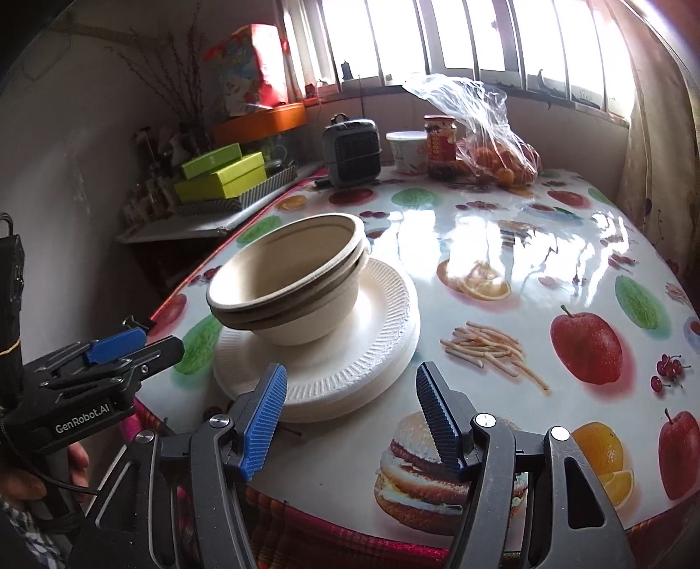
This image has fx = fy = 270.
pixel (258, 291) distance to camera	23.5cm
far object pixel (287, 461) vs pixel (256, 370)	pixel (256, 370)
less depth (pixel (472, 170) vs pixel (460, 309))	pixel (460, 309)
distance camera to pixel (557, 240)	28.0cm
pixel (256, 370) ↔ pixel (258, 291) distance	7.5cm
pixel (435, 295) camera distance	24.6cm
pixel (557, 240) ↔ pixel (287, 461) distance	39.3cm
